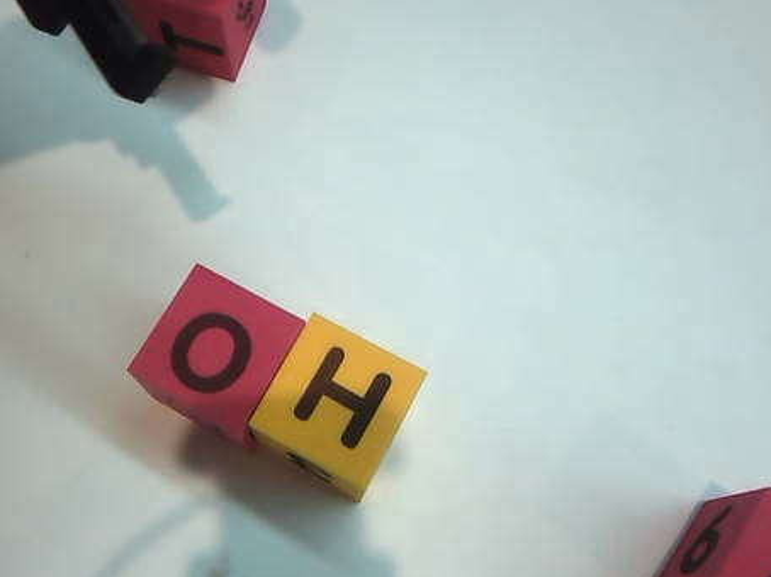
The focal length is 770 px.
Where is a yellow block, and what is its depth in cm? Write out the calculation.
Pixel: (340, 396)
Endpoints: (302, 465), (369, 341)
Span in the image = sqrt((369 - 302)^2 + (465 - 341)^2) = 141 px
Physical span: about 5.3 cm
Depth = focal length * physical span / span in the image = 770 * 5.3 / 141 = 28.9 cm
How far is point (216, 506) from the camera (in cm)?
32.4
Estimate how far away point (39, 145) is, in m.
0.384
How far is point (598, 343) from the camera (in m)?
0.345
